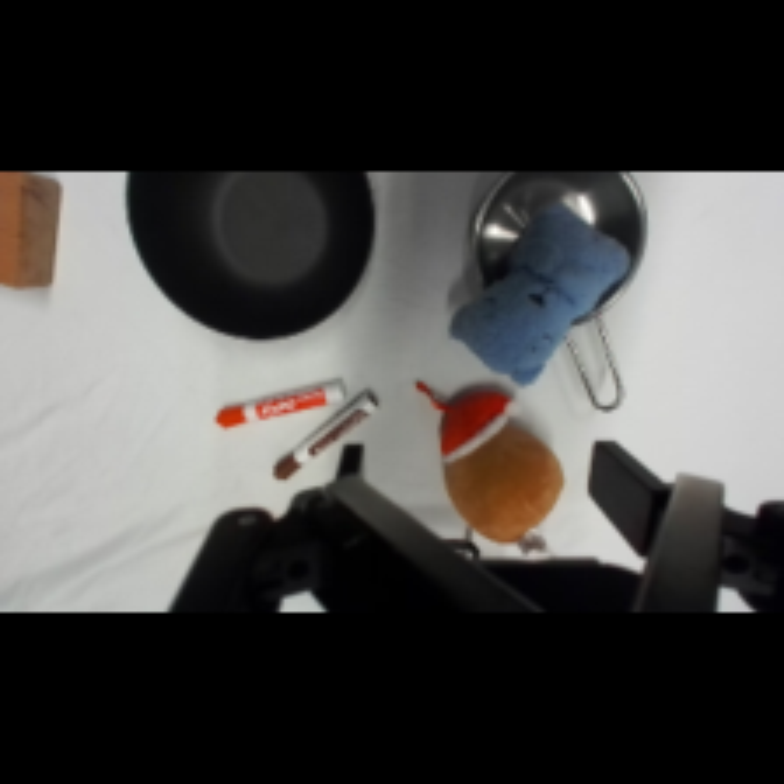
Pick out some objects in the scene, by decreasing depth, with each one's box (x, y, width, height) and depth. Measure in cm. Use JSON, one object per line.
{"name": "brown marker", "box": [276, 392, 102, 88], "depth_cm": 39.5}
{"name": "orange marker", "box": [217, 382, 129, 48], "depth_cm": 39.2}
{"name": "metal pan", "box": [130, 172, 244, 168], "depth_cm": 36.4}
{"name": "orange plush toy", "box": [416, 385, 148, 157], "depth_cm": 35.3}
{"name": "metal pan", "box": [472, 172, 176, 241], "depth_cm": 33.5}
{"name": "brown wooden block", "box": [0, 172, 63, 115], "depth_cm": 32.5}
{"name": "blue plush toy", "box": [452, 206, 178, 179], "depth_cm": 28.8}

